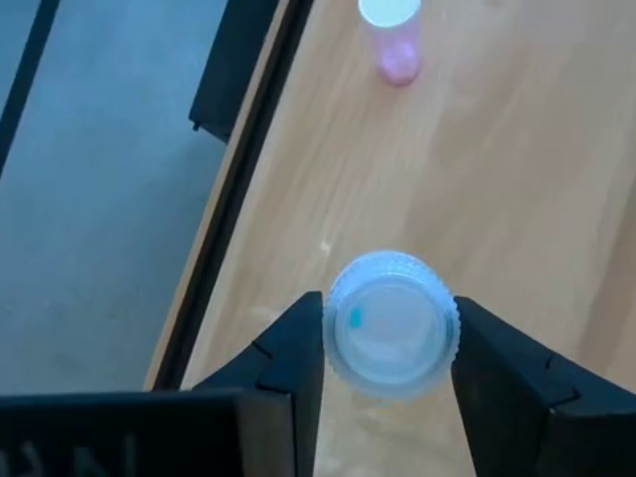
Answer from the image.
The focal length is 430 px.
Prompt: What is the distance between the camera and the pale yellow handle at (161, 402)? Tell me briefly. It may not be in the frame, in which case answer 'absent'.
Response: absent

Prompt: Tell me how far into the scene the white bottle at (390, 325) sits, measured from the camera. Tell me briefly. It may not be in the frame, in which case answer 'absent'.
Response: It's about 0.095 m away.

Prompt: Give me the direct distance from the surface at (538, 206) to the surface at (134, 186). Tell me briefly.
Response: approx 1.332 m

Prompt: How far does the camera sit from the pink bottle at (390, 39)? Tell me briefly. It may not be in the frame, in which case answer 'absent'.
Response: 0.197 m or so.

